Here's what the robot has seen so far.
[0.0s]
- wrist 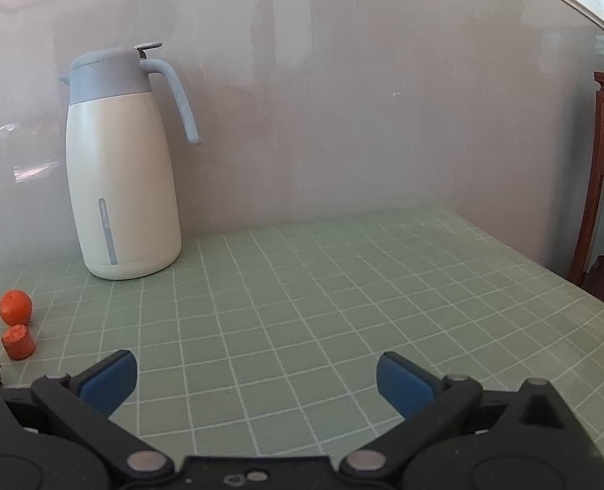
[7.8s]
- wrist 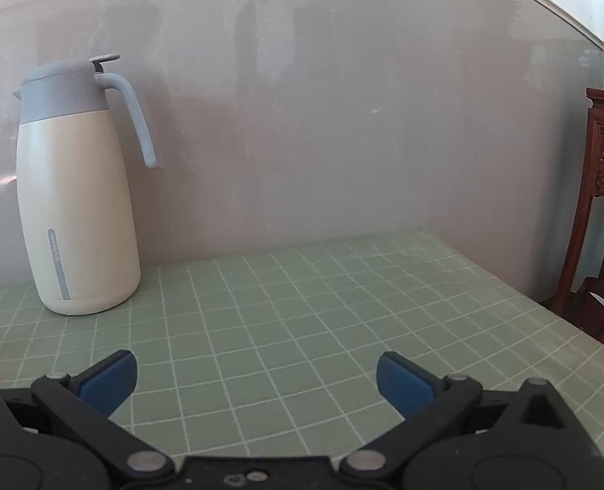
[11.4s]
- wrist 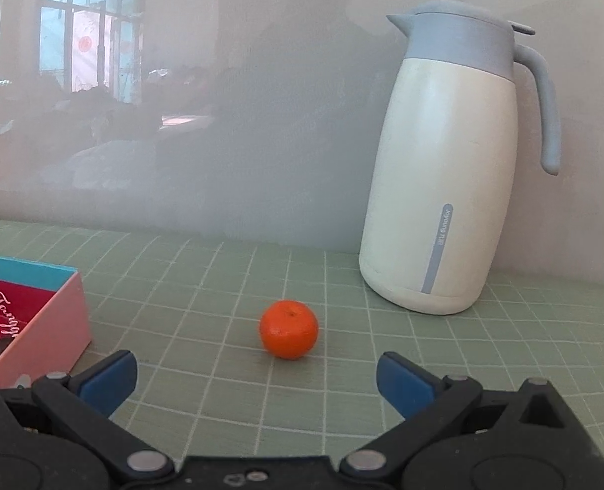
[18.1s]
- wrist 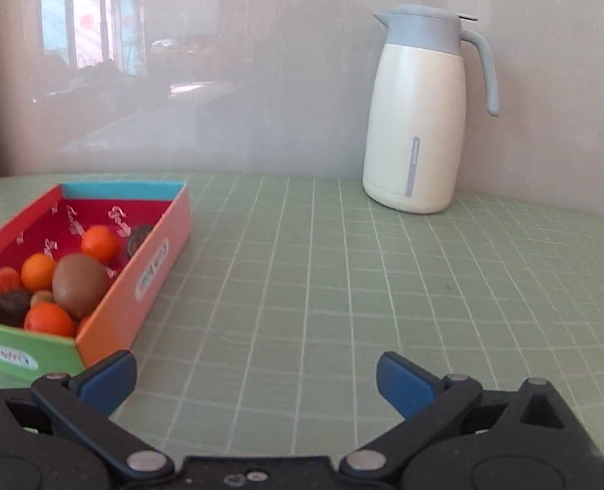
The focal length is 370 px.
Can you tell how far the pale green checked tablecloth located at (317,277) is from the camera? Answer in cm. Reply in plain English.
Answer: The camera sees the pale green checked tablecloth located at (317,277) at a depth of 34.4 centimeters.
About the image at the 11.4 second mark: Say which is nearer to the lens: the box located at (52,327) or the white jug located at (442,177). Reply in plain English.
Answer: Between the box located at (52,327) and the white jug located at (442,177), the one closer to the camera is the box.
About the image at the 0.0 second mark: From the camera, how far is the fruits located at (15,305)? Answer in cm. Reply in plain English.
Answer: Seen from the camera, the fruits located at (15,305) lie at a depth of 28.6 centimeters.
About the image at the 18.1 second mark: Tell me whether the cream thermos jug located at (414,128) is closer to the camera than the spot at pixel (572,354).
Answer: No.
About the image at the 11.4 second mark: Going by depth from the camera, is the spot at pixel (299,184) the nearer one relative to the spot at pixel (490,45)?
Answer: No.
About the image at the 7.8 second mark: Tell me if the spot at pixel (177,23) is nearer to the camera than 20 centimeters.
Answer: No.
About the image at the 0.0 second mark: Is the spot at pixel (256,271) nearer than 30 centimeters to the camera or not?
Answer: No.
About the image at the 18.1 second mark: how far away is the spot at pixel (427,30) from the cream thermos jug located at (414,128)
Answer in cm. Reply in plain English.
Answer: The straight-line distance between the cream thermos jug located at (414,128) and the spot at pixel (427,30) is 12.4 centimeters.
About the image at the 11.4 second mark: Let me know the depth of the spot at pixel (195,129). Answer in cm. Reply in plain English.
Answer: From the lens, the spot at pixel (195,129) is about 39.2 centimeters away.
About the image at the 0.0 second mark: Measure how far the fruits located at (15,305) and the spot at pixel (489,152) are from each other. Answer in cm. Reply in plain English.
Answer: distance from the fruits located at (15,305) to the spot at pixel (489,152) is roughly 79.9 centimeters
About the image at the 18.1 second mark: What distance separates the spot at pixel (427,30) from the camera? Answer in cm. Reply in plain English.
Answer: The spot at pixel (427,30) appears at a camera distance of 37.1 centimeters.
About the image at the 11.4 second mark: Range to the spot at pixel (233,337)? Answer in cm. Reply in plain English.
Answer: The distance between the camera and the spot at pixel (233,337) comes out to 26.3 centimeters.
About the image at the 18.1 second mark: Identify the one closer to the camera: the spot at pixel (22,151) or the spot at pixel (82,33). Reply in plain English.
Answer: Depth-wise, of the spot at pixel (22,151) and the spot at pixel (82,33), the nearer is the spot at pixel (82,33).
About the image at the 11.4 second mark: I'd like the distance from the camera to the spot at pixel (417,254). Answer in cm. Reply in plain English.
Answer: The camera is separated from the spot at pixel (417,254) by 29.5 centimeters.
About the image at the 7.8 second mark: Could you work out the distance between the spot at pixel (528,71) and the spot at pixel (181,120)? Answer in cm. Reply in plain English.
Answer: The direct distance between the spot at pixel (528,71) and the spot at pixel (181,120) works out to 71.6 centimeters.
